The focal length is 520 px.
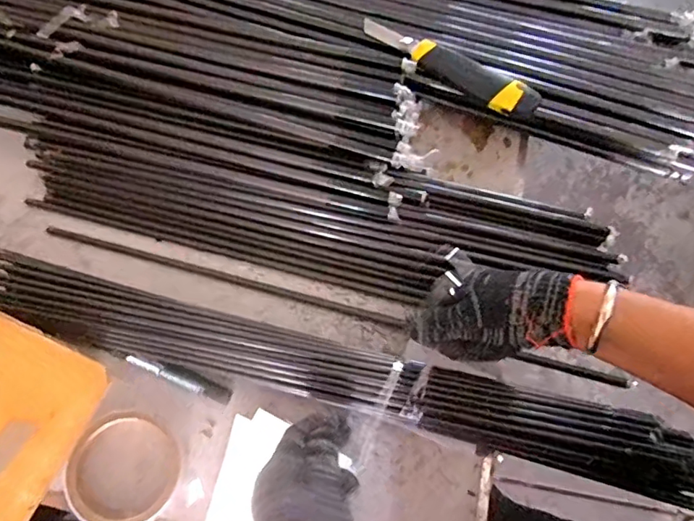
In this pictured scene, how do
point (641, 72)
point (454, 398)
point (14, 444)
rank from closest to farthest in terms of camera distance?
point (14, 444) < point (454, 398) < point (641, 72)

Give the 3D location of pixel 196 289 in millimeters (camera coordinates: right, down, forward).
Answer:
(-145, 28, 504)

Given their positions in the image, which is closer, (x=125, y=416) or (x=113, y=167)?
(x=125, y=416)

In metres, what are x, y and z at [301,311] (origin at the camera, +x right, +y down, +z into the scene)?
(-0.045, 0.050, 0.511)

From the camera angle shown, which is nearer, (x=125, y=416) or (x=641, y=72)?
(x=125, y=416)

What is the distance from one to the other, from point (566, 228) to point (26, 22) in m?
0.584

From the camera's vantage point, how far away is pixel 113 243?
0.516 m

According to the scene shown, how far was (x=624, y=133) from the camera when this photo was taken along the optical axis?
0.555 meters

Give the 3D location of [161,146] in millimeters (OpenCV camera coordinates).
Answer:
(-189, -115, 530)

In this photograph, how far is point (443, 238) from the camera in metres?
0.513

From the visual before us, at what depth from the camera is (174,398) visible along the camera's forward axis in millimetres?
469

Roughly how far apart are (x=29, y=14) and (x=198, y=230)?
0.950ft

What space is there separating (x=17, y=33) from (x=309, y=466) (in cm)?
52.1

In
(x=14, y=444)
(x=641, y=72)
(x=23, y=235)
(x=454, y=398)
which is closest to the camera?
(x=14, y=444)

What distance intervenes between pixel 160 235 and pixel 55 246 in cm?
10.0

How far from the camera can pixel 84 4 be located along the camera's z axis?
0.558 m

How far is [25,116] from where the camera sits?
53.4 cm

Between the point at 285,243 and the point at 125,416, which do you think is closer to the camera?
the point at 125,416

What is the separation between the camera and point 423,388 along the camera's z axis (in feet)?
1.444

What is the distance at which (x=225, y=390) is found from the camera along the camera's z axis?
46.7cm

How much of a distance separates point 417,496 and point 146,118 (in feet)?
1.464

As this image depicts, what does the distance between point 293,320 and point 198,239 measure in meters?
0.126

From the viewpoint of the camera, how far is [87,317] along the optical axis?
45.2cm
